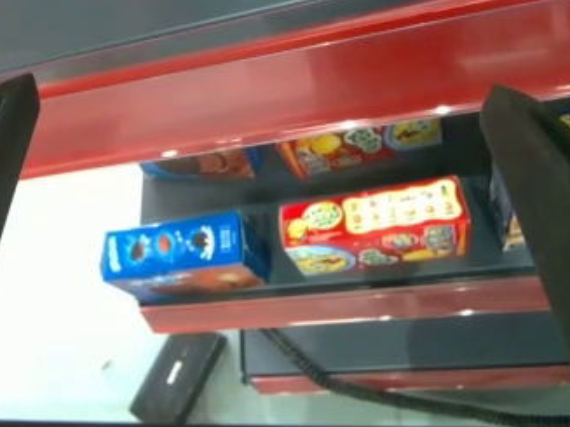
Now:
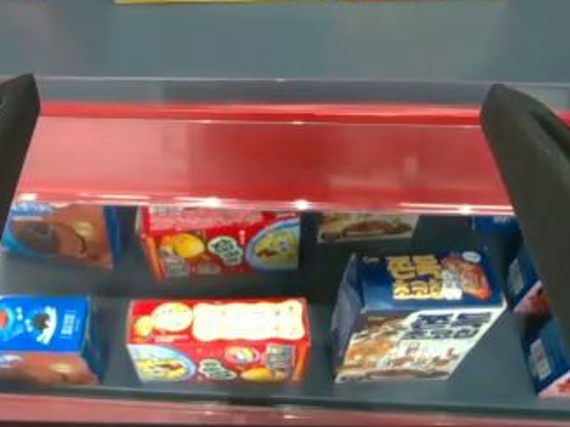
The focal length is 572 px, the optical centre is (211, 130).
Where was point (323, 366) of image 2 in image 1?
[488, 237]
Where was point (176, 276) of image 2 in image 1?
[318, 172]
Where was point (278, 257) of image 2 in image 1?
[419, 136]
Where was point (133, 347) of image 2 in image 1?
[290, 250]
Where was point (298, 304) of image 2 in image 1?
[450, 182]
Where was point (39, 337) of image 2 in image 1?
[201, 254]
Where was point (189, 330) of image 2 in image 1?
[341, 226]
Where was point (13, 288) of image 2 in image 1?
[167, 213]
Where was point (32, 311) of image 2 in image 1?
[189, 232]
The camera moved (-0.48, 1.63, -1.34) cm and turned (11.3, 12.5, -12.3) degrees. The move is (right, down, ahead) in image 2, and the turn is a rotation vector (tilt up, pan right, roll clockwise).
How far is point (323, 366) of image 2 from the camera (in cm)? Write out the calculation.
Match in image 1: (488, 237)
Lens distortion: small
Without the rotation = (488, 237) rotated by (-11.3, -12.5, 12.3) degrees = (320, 391)
Disparity in y = 391 - 366 = 25 px
Pixels from centre = 391 - 130 = 261 px
Depth = (focal length × move down - pixels from centre × move ahead) / disparity = (572 × 1.63 - 261 × (-1.34)) / 25 = (932.36 - (-349.74)) / 25 = 1282.1 / 25 = 51.3 cm
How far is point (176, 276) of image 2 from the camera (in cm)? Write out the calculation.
Match in image 1: (318, 172)
Lens distortion: small
Without the rotation = (318, 172) rotated by (-11.3, -12.5, 12.3) degrees = (170, 296)
Disparity in y = 296 - 276 = 20 px
Pixels from centre = 296 - 130 = 166 px
Depth = (focal length × move down - pixels from centre × move ahead) / disparity = (572 × 1.63 - 166 × (-1.34)) / 20 = (932.36 - (-222.44)) / 20 = 1154.8 / 20 = 57.7 cm
